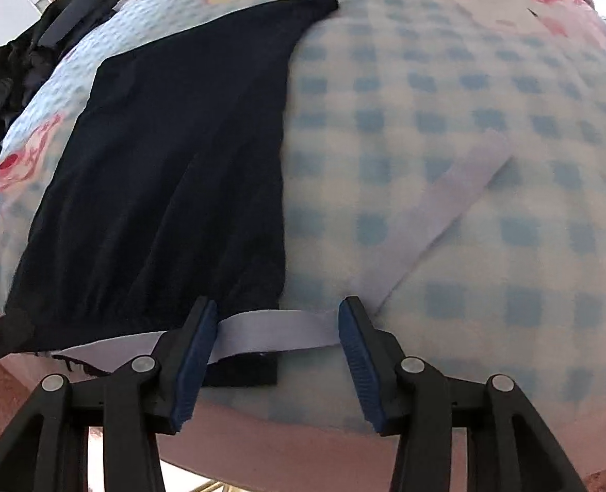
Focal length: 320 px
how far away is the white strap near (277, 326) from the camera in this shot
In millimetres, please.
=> The distance between the lens and the white strap near (277, 326) is 113 millimetres.
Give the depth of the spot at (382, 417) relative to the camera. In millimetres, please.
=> The spot at (382, 417) sits 65 millimetres from the camera.
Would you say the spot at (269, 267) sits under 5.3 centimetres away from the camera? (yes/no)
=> no
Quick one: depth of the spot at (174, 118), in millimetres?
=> The depth of the spot at (174, 118) is 162 millimetres.
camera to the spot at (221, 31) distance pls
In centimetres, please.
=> The z-distance from the camera to the spot at (221, 31) is 19.0 centimetres.
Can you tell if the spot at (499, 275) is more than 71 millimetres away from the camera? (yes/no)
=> yes
